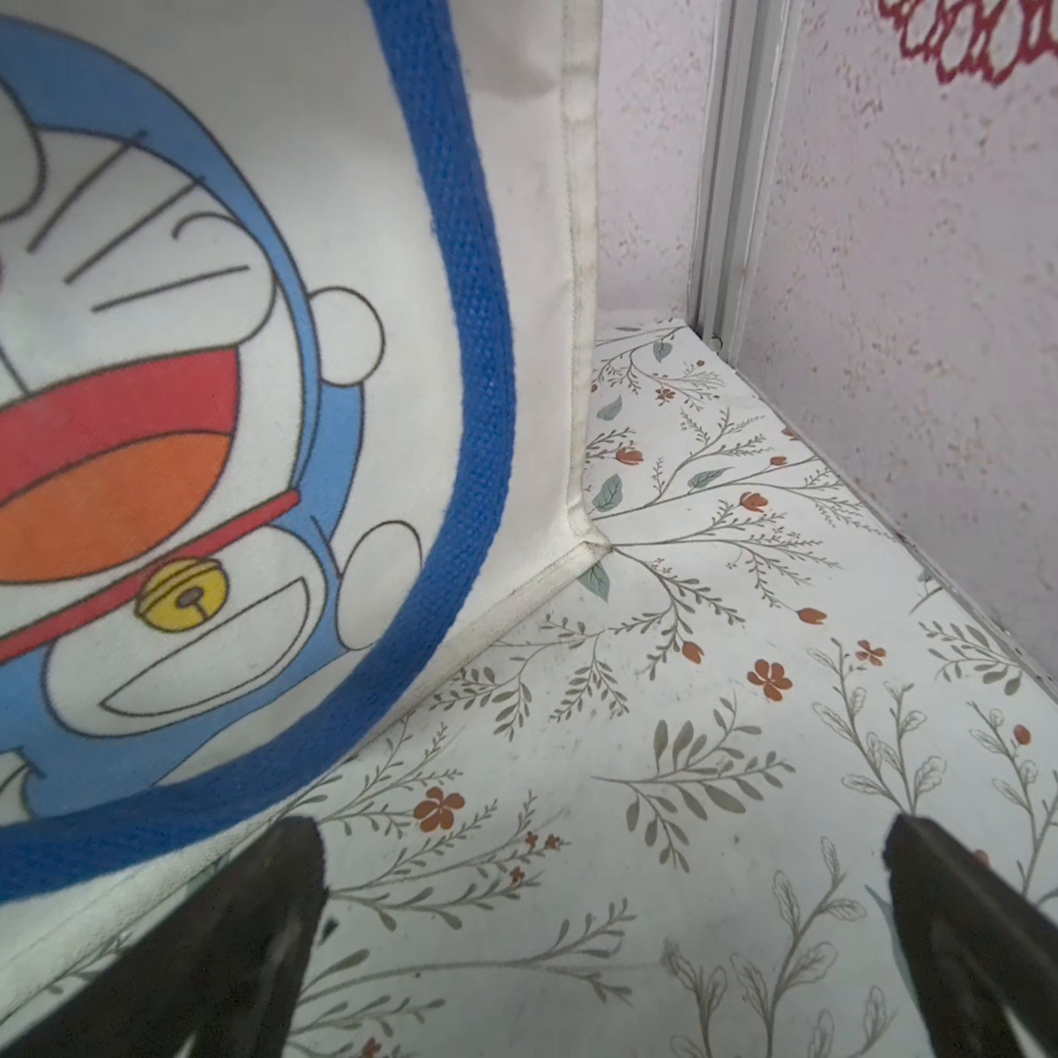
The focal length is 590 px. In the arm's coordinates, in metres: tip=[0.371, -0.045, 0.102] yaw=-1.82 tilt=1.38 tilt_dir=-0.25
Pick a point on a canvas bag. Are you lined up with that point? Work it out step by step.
Canvas bag: at (182, 262)
Where the gripper would land if it went straight down: (610, 1043)
Gap right in the picture ≈ -0.088 m
Gap up in the picture ≈ 0.080 m
Picture right, in the arm's axes = (cos(yaw), sin(yaw)) = (cos(-1.82), sin(-1.82)) = (-0.247, -0.969)
Picture up, in the arm's axes = (-sin(yaw), cos(yaw)) = (0.969, -0.247)
Move = gap right × picture right + gap up × picture up = -0.088 × (-0.247, -0.969) + 0.080 × (0.969, -0.247) = (0.099, 0.066) m
Target = tip + move = (0.371, -0.045) + (0.099, 0.066) = (0.470, 0.021) m
Distance to move = √(0.099² + 0.066²) = 0.119 m
Lined up (within 0.02 m)? 0.119 ≥ 0.02, so no
